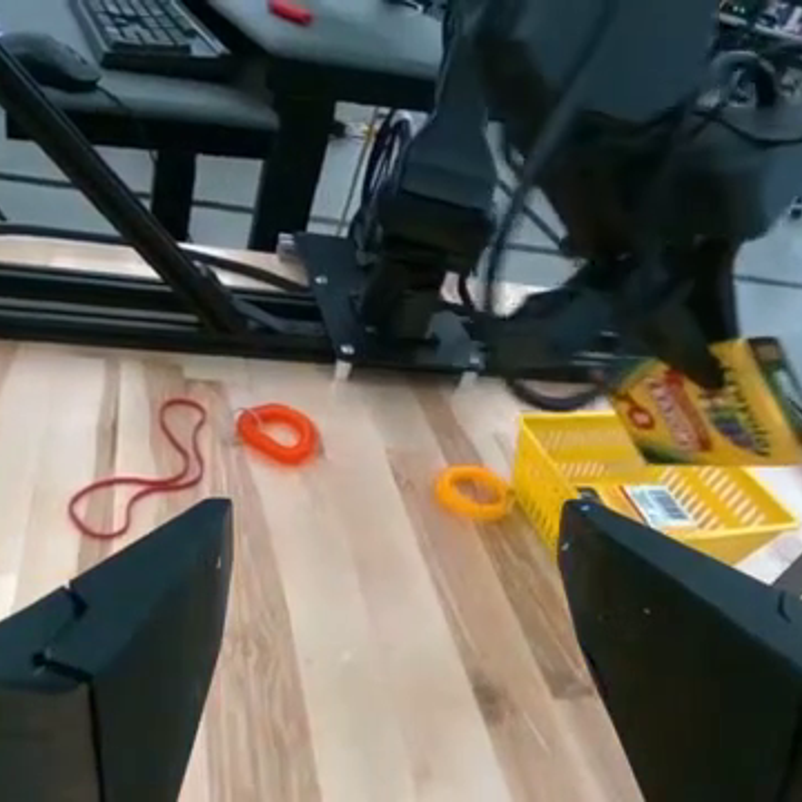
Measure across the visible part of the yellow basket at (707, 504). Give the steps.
Real size ≈ 16.6 cm
Edges: (512, 475), (772, 495)
Apparent size = sqrt((772 - 512)^2 + (495 - 475)^2) = 261 px
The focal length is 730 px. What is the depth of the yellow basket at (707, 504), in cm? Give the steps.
Distance = focal length * real size / apparent size = 730 * 16.6 / 261 = 46.4 cm
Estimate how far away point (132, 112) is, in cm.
78.0
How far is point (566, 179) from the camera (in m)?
0.32
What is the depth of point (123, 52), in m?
0.82
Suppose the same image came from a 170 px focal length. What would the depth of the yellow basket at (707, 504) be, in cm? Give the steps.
Distance = focal length * real size / apparent size = 170 * 16.6 / 261 = 10.8 cm
